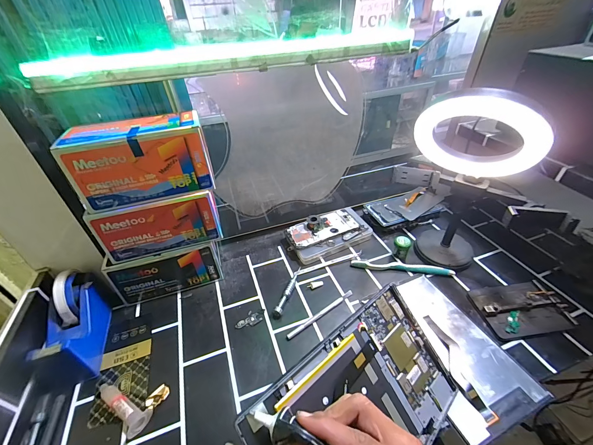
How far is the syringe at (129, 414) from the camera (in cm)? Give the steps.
Opposite edges: (103, 383), (137, 435)
Physical span across the line of sight ~ 8.1 cm
Apparent span = sqrt((137 - 103)**2 + (435 - 383)**2) = 62 px
Focal length ~ 270 px
Depth = focal length * physical span / apparent span = 270 * 8.1 / 62 = 35.3 cm
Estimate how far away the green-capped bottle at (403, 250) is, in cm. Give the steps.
Opposite edges: (403, 235), (404, 262)
Physical span across the line of sight ~ 5.4 cm
Apparent span = sqrt((404 - 403)**2 + (262 - 235)**2) = 27 px
Depth = focal length * physical span / apparent span = 270 * 5.4 / 27 = 54.0 cm
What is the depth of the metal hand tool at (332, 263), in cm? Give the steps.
Opposite edges: (294, 272), (361, 252)
Physical span across the line of sight ~ 14.1 cm
Apparent span = sqrt((361 - 294)**2 + (272 - 252)**2) = 70 px
Depth = focal length * physical span / apparent span = 270 * 14.1 / 70 = 54.4 cm
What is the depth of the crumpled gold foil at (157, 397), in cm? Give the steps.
Opposite edges: (146, 407), (169, 386)
Physical span across the line of sight ~ 4.2 cm
Apparent span = sqrt((169 - 146)**2 + (407 - 386)**2) = 31 px
Depth = focal length * physical span / apparent span = 270 * 4.2 / 31 = 36.6 cm
